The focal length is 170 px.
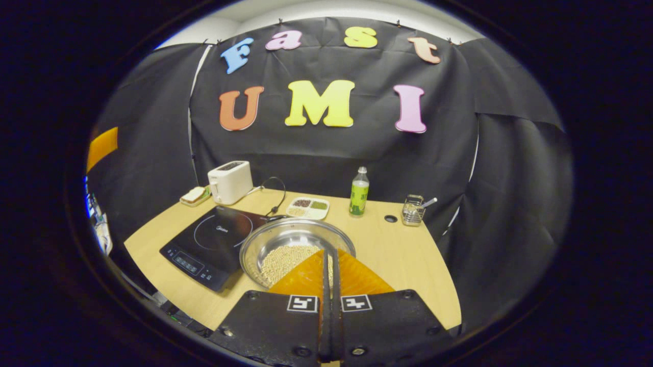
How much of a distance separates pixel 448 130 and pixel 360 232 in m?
0.751

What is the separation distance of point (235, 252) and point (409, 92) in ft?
3.388

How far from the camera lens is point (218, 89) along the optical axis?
0.633m

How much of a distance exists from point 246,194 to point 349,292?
79.9 cm

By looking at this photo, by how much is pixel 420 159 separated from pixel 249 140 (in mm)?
943

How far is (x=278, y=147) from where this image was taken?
33.69 inches

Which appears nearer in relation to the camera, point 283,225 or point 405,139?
point 283,225

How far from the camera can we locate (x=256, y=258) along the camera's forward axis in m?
0.359

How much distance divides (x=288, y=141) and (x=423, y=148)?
2.357 ft

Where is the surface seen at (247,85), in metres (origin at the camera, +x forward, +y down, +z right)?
(0.679, -0.658, -0.456)

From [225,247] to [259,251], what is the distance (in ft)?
0.308

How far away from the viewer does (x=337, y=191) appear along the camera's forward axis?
911 mm

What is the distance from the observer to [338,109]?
750 mm

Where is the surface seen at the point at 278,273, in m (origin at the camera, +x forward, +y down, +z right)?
(0.340, 0.238, -0.119)

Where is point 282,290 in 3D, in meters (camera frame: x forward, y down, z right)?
(0.079, 0.071, -0.027)

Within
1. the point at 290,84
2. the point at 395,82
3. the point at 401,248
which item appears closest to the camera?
the point at 401,248

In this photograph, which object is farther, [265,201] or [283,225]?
[265,201]

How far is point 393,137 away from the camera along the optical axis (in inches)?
29.50

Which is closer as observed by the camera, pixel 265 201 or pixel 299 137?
pixel 265 201

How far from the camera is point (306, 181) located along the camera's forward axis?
0.918 metres

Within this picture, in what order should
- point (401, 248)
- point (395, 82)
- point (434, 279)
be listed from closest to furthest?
point (434, 279), point (401, 248), point (395, 82)

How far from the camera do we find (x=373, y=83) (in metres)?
0.659

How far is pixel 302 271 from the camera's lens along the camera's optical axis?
105 mm
